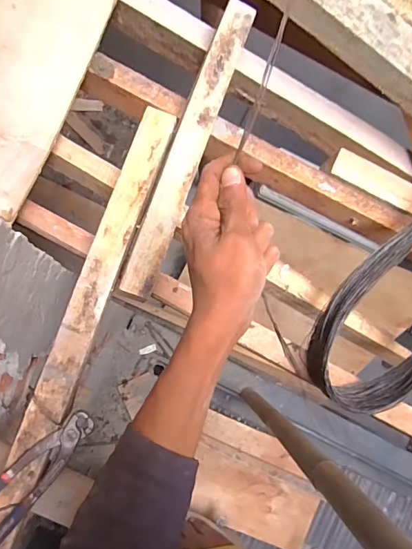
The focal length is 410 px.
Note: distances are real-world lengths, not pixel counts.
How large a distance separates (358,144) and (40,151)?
0.42 meters

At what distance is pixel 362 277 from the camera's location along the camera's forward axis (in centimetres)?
49.0

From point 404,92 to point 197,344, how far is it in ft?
1.39

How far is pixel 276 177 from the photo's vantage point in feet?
1.86

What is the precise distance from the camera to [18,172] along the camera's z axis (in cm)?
46.4

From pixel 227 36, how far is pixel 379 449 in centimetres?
188.9

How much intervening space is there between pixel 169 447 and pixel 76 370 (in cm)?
19.8

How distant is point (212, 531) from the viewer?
453 mm

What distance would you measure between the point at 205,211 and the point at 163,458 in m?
0.17

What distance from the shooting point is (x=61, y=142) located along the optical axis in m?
0.52

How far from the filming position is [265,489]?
190.7 centimetres

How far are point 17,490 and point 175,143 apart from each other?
0.41 meters

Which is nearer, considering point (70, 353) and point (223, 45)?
point (70, 353)

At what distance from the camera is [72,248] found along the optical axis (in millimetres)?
499

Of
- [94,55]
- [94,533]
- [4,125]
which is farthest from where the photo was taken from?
[94,55]

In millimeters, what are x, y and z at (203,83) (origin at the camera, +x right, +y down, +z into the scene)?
(-6, -216, 495)

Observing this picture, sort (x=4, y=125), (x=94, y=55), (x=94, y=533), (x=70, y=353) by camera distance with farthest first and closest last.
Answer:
(x=94, y=55)
(x=4, y=125)
(x=70, y=353)
(x=94, y=533)

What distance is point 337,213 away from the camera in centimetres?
59.0

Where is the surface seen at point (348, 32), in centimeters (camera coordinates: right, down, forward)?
(15.4, -26.2, 49.6)

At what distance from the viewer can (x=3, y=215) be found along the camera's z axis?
1.410ft

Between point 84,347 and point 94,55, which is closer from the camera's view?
point 84,347

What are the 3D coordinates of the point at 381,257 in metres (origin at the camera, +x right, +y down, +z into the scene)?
(0.200, -0.016, 0.496)

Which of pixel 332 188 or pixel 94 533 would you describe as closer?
pixel 94 533
